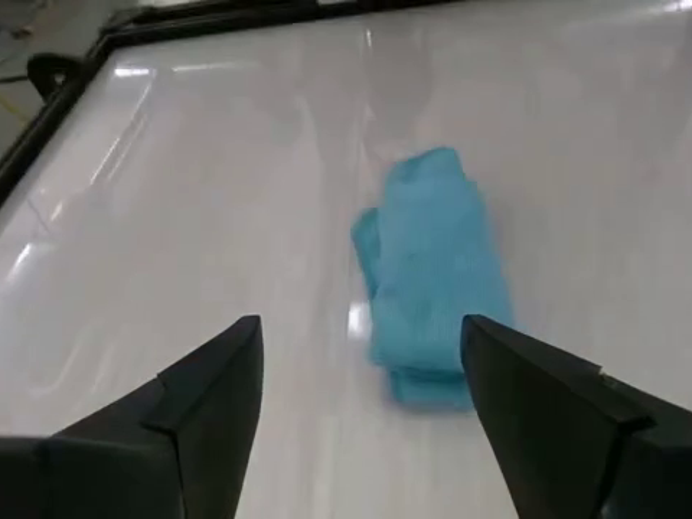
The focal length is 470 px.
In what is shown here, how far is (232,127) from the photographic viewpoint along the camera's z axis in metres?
0.447

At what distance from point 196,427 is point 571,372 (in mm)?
60

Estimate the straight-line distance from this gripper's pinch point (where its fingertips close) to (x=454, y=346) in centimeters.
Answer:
13.4

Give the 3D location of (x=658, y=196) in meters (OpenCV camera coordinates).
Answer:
(0.210, -0.042, 0.326)

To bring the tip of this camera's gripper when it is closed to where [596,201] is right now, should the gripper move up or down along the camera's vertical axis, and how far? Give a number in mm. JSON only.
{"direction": "up", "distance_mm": 60}

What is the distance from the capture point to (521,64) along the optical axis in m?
0.446

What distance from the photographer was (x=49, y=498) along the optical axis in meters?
0.034

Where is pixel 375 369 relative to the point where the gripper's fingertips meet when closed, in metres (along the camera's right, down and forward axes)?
(0.013, 0.044, 0.162)

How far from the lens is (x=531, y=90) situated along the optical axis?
0.420m

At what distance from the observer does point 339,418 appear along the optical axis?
256 millimetres

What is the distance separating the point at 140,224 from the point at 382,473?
0.895 feet

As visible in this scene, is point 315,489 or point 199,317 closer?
point 315,489

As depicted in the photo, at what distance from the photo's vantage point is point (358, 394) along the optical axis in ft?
0.866

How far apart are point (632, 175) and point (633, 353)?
14.6cm

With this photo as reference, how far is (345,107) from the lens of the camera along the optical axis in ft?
1.450

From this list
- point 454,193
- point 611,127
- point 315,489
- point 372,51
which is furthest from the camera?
point 372,51

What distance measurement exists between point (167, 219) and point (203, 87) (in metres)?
0.201

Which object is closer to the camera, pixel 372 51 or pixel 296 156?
pixel 296 156

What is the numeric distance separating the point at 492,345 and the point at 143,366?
26.1 cm

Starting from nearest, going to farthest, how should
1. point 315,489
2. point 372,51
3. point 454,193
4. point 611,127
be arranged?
point 315,489
point 454,193
point 611,127
point 372,51

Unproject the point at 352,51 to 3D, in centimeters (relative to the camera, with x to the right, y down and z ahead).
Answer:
(0.6, -22.6, 50.7)

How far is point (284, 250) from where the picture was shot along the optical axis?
0.339 m

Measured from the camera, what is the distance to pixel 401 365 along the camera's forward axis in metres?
0.236

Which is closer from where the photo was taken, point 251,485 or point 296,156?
point 251,485

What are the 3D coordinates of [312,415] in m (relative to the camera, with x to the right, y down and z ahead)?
(-0.019, 0.087, 0.259)

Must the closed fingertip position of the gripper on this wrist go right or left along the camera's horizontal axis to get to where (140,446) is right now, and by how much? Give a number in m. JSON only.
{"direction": "left", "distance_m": 0.027}

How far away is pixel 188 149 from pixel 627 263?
0.367 meters
